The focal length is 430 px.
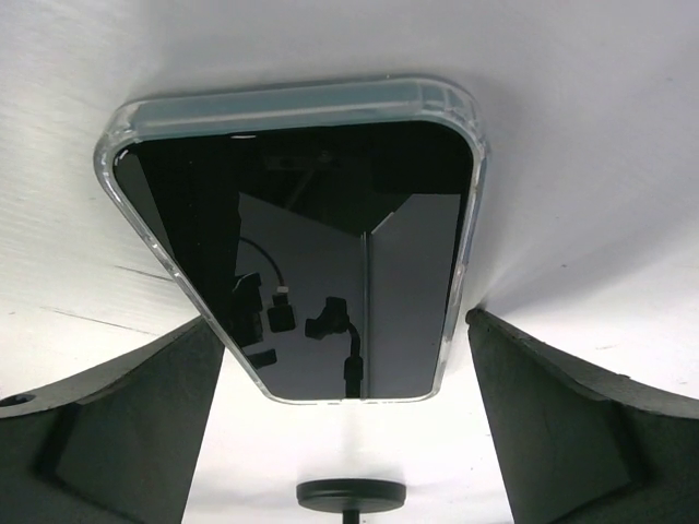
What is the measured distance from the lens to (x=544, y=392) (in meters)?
0.09

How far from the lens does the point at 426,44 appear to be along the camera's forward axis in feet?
0.24

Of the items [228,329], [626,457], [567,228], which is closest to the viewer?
[626,457]

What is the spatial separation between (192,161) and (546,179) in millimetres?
74

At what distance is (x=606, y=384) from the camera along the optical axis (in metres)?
0.08

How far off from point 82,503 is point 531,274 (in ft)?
0.38

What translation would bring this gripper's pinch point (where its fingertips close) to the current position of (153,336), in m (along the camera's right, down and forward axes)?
(-0.073, 0.009, 0.012)

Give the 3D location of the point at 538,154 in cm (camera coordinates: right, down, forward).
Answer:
(3.9, -2.4, 8.9)

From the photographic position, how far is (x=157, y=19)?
0.07 meters

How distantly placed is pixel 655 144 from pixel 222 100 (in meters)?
0.09

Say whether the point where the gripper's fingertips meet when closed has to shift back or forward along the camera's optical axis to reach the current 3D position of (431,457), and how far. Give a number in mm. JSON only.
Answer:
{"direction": "forward", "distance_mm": 144}

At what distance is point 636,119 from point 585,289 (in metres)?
0.06

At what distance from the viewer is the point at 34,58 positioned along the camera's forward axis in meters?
0.08

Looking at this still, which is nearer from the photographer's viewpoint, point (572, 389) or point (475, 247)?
point (572, 389)

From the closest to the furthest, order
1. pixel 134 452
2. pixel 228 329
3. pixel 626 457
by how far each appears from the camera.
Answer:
1. pixel 626 457
2. pixel 134 452
3. pixel 228 329

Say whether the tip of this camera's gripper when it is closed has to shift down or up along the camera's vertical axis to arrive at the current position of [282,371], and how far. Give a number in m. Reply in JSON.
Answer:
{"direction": "down", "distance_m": 0.020}

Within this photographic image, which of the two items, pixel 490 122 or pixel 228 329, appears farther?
pixel 228 329

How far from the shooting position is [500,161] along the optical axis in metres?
0.09

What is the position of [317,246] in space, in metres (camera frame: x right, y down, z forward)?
(-0.008, -0.005, 0.100)

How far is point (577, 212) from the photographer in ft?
0.34

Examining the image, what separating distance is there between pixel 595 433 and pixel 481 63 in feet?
0.22

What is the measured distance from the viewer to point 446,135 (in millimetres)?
76

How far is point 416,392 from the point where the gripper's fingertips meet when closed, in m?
0.05

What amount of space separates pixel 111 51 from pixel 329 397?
0.14 metres

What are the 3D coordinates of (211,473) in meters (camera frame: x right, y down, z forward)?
(-0.116, 0.168, 0.350)

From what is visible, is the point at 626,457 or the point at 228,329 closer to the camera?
the point at 626,457

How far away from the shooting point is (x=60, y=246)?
12.0 cm
